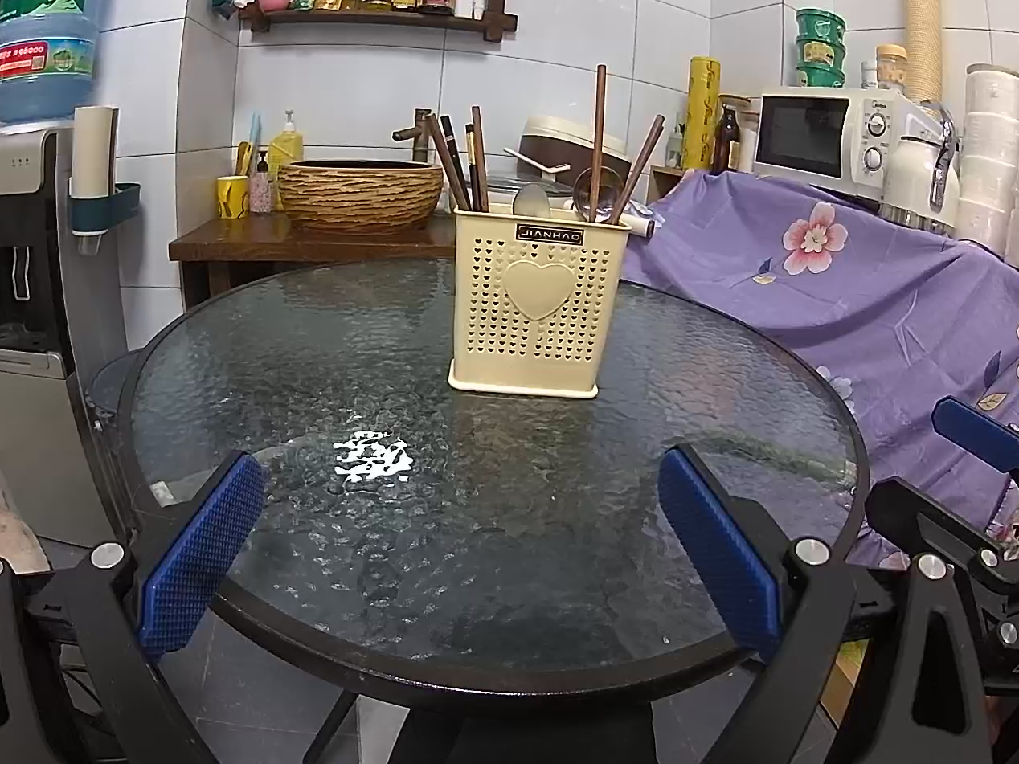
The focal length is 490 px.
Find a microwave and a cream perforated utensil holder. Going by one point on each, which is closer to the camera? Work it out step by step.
Microwave: at (831, 140), depth ≈ 83.2 cm
Cream perforated utensil holder: at (536, 288), depth ≈ 39.7 cm
Comparison: 39.7 < 83.2
Closer: cream perforated utensil holder
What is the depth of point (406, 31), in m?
1.241
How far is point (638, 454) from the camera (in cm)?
35.4
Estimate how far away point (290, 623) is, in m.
0.189
